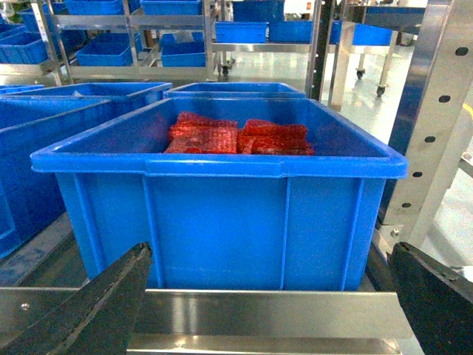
Q: Along the tool's pointing axis, how far past the tip is the blue bin at pixel (227, 221)? Answer in a sentence.
A: To be level with the blue bin at pixel (227, 221), the gripper must still advance 158 mm.
Q: Sideways move to line up with the blue bin at pixel (227, 221), please. Answer in a sentence.
A: The sideways correction needed to align the end effector with the blue bin at pixel (227, 221) is 25 mm left.
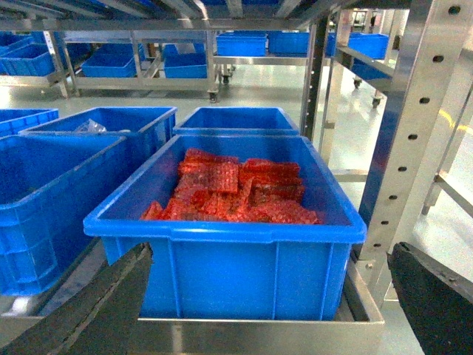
Q: Along the tool's pointing axis, how far past the tip is the blue bin at pixel (217, 270)? Answer in a sentence.
A: To be level with the blue bin at pixel (217, 270), the gripper must still advance 195 mm.
Q: Sideways move to line up with the blue bin at pixel (217, 270), please. Answer in a sentence.
A: The sideways correction needed to align the end effector with the blue bin at pixel (217, 270) is 42 mm left.
